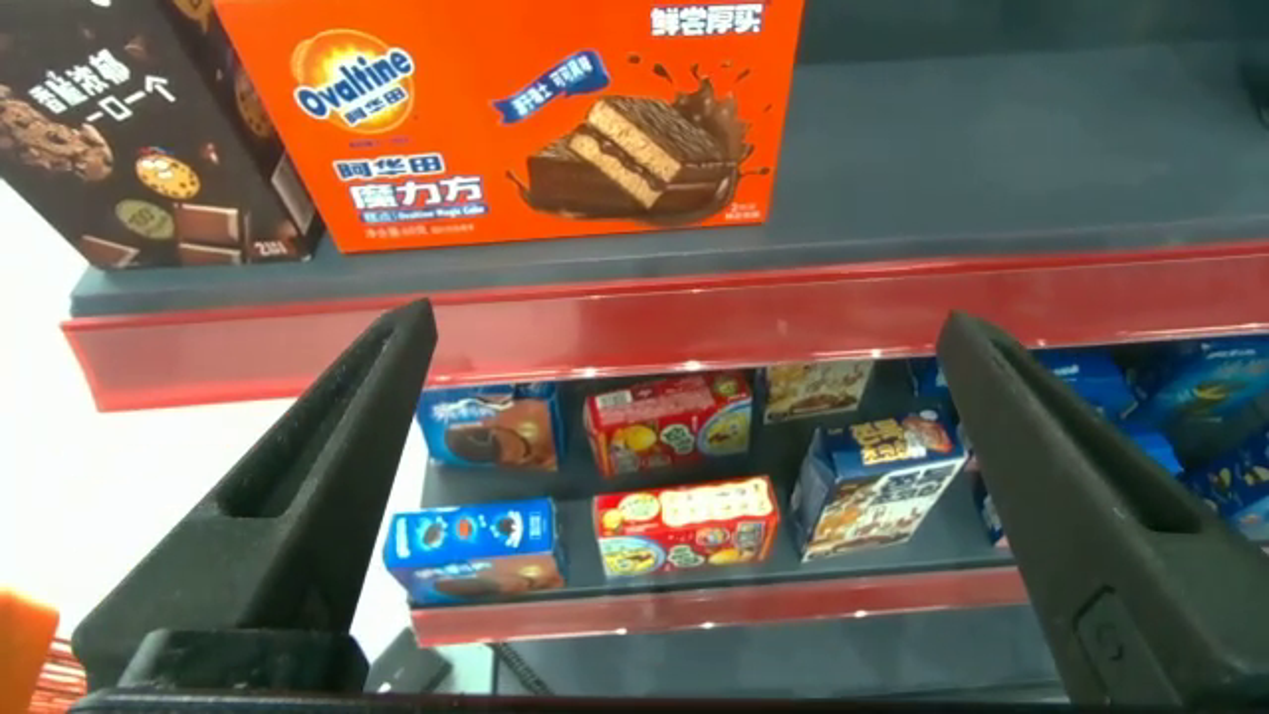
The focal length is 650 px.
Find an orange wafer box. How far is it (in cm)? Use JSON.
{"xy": [490, 119], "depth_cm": 19.6}
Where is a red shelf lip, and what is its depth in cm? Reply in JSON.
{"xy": [869, 595], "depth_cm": 53.0}
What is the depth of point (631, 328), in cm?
23.0
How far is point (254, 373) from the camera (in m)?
0.23
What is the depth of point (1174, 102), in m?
0.27
